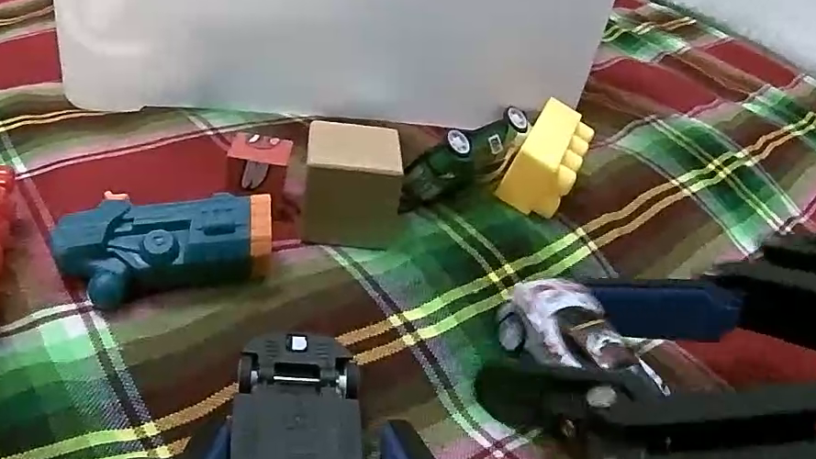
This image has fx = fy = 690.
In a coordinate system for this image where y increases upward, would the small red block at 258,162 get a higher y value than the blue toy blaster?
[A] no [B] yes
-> [B]
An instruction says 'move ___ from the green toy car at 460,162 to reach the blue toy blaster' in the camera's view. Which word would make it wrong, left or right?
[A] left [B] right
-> [B]
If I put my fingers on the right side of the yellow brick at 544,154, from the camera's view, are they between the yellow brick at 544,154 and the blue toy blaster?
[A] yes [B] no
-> [B]
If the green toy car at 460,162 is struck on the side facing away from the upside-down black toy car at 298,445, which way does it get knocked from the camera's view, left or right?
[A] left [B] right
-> [A]
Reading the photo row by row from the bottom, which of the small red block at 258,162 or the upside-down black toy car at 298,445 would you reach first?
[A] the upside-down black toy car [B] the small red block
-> [A]
